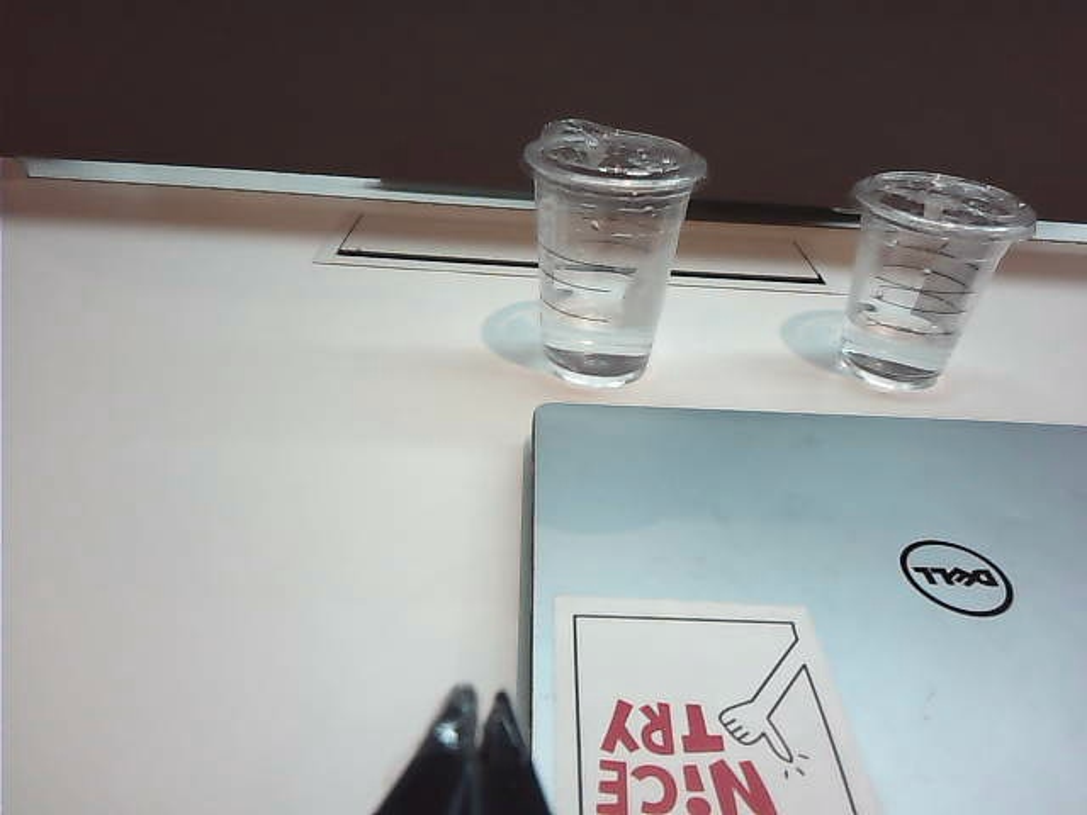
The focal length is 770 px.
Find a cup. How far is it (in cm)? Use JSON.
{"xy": [613, 187], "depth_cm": 37.0}
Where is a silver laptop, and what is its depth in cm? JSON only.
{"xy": [926, 539], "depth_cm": 31.5}
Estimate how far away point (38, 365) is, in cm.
42.6
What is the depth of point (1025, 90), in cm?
64.3
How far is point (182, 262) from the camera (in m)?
0.557
